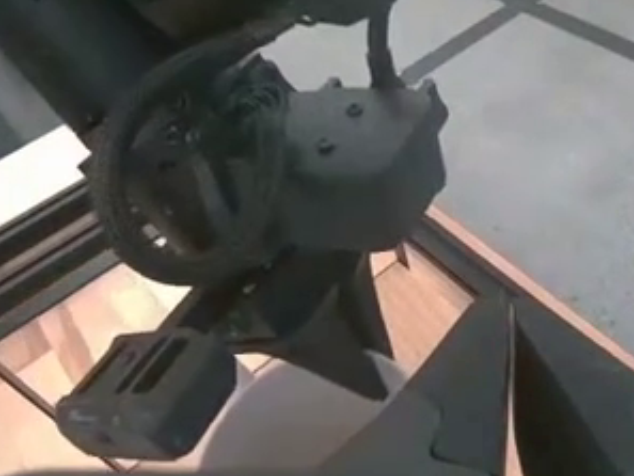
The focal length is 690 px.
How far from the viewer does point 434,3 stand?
7.713 ft

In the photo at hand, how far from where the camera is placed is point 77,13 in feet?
0.673

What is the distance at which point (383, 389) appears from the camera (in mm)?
305

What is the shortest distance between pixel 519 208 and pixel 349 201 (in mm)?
1490

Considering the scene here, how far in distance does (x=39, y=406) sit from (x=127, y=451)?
0.329 meters

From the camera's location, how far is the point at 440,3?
92.16 inches

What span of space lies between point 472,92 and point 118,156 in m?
1.864

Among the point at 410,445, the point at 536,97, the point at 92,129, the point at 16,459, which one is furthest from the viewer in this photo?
the point at 536,97

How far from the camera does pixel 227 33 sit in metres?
0.201

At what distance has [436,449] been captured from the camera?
0.060 metres

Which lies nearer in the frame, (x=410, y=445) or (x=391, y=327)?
(x=410, y=445)

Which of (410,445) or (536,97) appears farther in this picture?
(536,97)

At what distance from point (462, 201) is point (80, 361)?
50.42 inches

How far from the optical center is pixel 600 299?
1.392 m

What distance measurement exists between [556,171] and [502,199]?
0.162 m

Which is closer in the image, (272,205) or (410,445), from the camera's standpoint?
(410,445)

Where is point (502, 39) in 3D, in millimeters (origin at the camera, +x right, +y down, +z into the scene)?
(586, -628, 2107)

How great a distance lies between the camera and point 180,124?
220mm

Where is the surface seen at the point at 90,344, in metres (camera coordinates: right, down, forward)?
(-0.160, 0.077, 0.542)

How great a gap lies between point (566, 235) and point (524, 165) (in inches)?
10.49

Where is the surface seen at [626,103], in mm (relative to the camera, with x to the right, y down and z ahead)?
(845, -370, 1771)

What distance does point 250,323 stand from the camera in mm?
242

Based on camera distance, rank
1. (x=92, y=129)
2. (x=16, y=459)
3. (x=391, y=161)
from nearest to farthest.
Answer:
(x=391, y=161) < (x=92, y=129) < (x=16, y=459)
